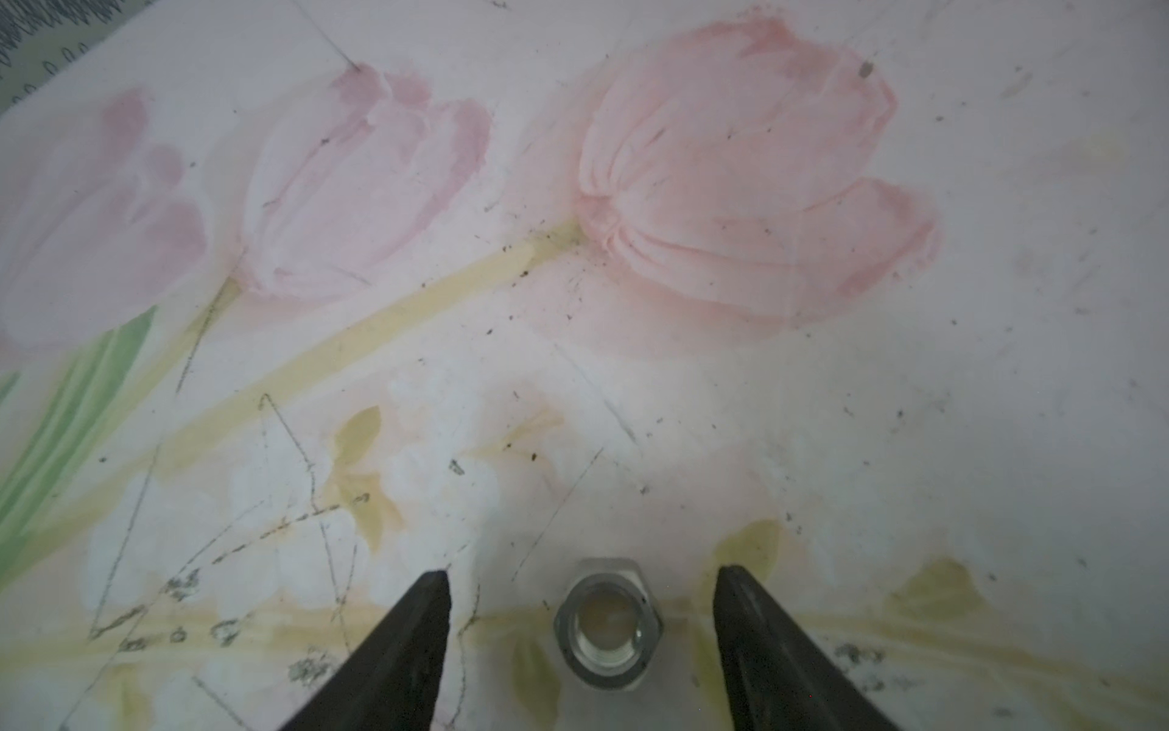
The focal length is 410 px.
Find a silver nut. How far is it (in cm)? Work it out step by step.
Pixel: (606, 625)
Endpoints: (564, 601), (657, 644)
Apparent span = sqrt((657 - 564)**2 + (644 - 601)**2) = 102 px
Physical span ~ 2.3 cm
Distance = focal length * physical span / apparent span = 410 * 2.3 / 102 = 9.2 cm
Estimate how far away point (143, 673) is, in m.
0.11
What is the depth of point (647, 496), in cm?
11.0
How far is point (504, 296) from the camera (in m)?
0.13
